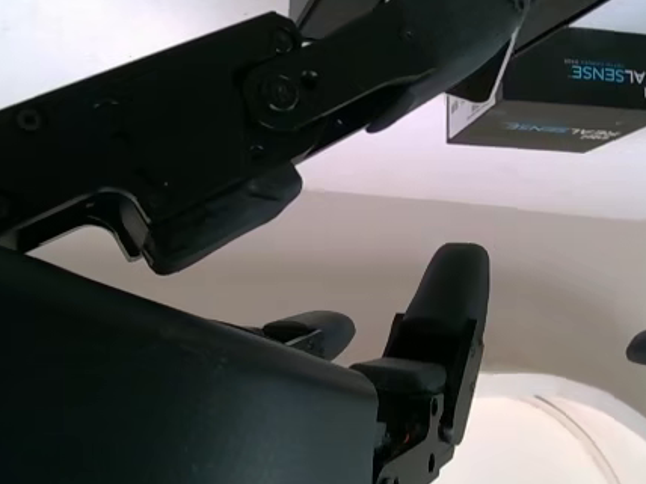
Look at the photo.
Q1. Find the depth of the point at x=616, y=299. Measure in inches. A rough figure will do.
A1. 46

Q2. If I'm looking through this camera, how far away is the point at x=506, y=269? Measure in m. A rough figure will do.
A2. 1.13

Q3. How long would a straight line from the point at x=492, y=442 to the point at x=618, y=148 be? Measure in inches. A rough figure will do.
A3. 29

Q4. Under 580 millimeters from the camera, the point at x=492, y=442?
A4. nope

